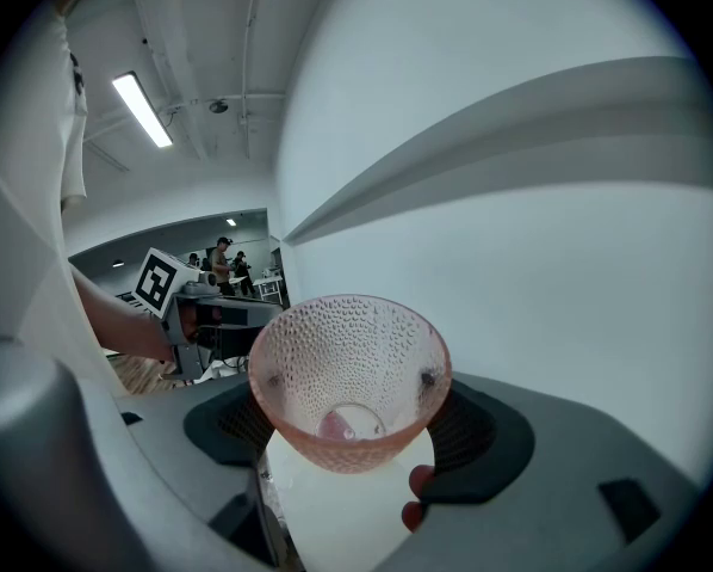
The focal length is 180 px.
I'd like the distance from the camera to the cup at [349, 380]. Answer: 10.5 centimetres
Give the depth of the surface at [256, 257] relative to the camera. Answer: 498.9 centimetres
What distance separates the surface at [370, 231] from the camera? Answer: 91.9 centimetres
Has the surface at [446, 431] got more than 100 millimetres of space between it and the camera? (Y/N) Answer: N
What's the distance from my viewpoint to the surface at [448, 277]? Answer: 56.1 centimetres
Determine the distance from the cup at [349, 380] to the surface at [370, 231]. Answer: 88.7 centimetres
